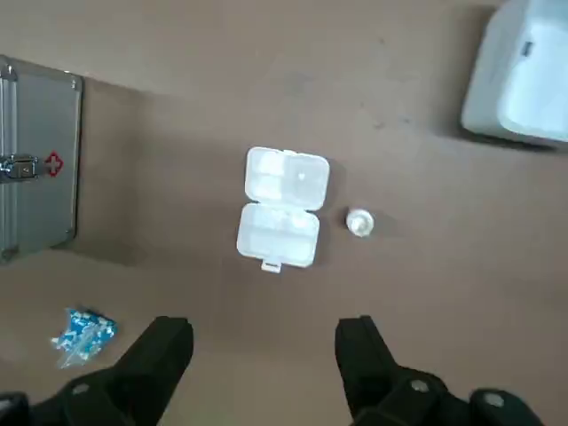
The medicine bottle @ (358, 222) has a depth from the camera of 43.4 cm.
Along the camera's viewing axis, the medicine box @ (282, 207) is 47.5 cm out.
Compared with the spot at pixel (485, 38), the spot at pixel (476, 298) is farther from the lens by 8.3 cm.
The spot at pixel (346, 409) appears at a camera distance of 54.7 cm.
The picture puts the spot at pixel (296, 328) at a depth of 52.8 cm.
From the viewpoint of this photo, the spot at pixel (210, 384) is 57.2 cm away.
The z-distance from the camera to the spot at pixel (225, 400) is 57.4 cm.
